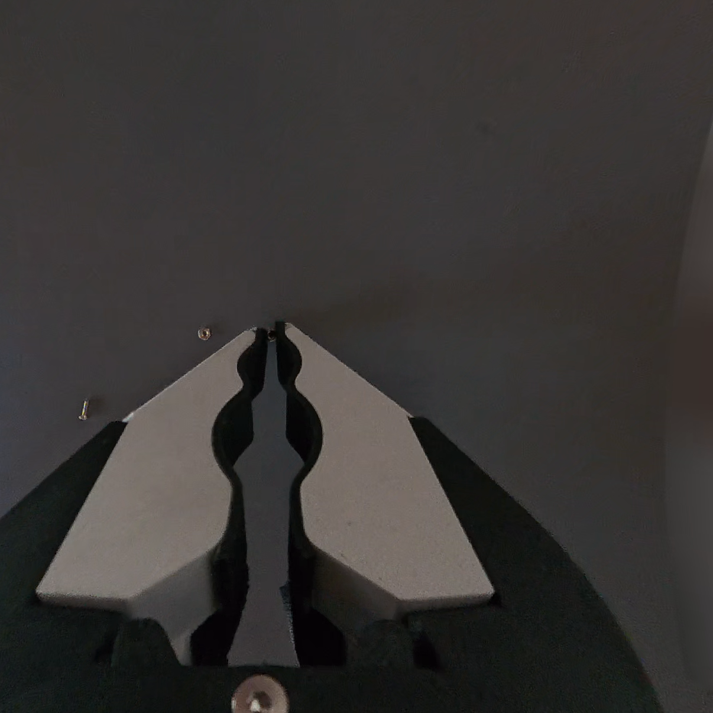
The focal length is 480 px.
> Where along the depth axis is the spot at (x=503, y=518), counting from the camera?
79 millimetres
> i need the depth for the spot at (x=545, y=600)
68 millimetres
> Compared with the spot at (x=334, y=377), is the spot at (x=375, y=121) farther from the camera?
Yes
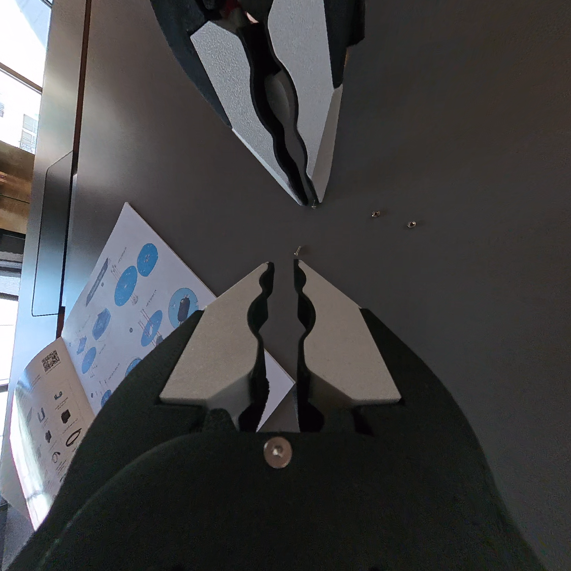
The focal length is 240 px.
> Where along the depth axis is the spot at (x=419, y=66), counting from the camera?
149 millimetres
> i need the depth for the spot at (x=467, y=313)
125 millimetres
> Compared with the spot at (x=38, y=164), is the spot at (x=234, y=506) farther from the camera?
No
